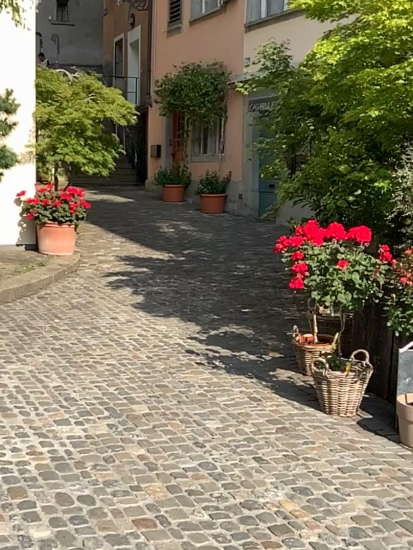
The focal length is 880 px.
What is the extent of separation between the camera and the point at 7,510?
11.5 ft

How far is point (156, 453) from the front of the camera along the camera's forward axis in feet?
14.2

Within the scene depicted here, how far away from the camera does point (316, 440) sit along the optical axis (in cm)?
469

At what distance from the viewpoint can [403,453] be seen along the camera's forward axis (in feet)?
14.9

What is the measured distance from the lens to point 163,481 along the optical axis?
3.95 metres

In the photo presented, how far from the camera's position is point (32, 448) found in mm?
4250

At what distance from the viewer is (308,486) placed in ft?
13.2

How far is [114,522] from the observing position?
3477 millimetres
